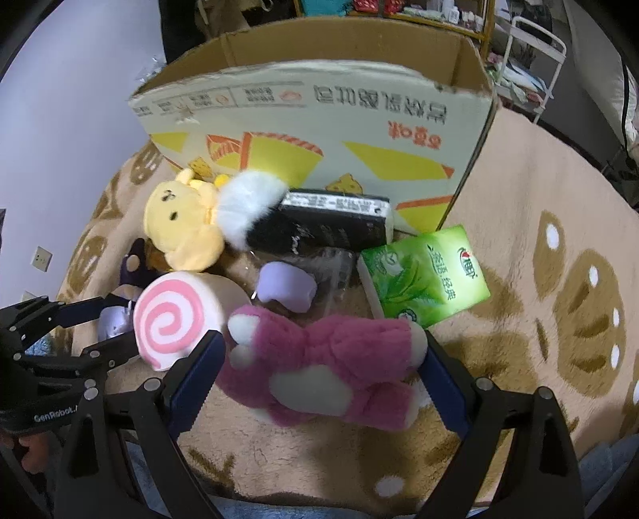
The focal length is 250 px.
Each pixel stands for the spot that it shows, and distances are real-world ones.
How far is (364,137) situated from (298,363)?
11.1cm

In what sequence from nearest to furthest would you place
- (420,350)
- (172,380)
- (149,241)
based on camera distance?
(172,380), (420,350), (149,241)

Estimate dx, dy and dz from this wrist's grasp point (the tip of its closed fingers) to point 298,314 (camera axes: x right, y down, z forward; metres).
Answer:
(-0.014, -0.003, 0.034)

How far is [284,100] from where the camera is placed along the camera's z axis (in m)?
0.098

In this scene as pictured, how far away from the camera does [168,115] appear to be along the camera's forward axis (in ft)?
0.416

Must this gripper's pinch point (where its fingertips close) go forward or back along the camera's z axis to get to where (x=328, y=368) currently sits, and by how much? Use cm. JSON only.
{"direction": "back", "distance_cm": 2.6}

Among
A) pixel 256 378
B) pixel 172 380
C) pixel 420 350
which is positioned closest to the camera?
pixel 172 380

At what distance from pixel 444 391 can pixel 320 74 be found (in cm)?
13.4

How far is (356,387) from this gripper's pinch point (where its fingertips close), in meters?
0.037

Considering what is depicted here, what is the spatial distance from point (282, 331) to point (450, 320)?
0.376 ft

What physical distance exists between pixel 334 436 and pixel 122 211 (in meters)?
0.355

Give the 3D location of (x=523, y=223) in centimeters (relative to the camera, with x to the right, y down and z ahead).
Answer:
(18.6, -3.7, 16.3)

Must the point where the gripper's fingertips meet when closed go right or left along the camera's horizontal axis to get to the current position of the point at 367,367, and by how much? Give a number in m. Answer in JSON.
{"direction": "right", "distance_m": 0.020}

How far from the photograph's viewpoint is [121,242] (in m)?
0.221

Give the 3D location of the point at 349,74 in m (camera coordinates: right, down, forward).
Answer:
(0.012, -0.075, 0.075)

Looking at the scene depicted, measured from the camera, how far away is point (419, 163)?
106mm

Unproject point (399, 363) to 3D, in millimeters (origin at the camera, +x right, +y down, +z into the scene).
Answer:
(33, 41, 92)

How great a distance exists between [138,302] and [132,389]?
0.107 m

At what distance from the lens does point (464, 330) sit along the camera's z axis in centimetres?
14.5

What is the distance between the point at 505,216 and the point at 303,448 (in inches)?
9.63

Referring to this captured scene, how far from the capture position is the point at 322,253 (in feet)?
0.547

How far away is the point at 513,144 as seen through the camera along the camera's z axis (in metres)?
0.201

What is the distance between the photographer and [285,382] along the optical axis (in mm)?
109

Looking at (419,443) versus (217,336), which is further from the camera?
(419,443)

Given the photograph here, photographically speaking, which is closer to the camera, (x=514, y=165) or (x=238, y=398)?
(x=238, y=398)

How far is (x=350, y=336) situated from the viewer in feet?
0.328

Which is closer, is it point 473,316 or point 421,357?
point 421,357
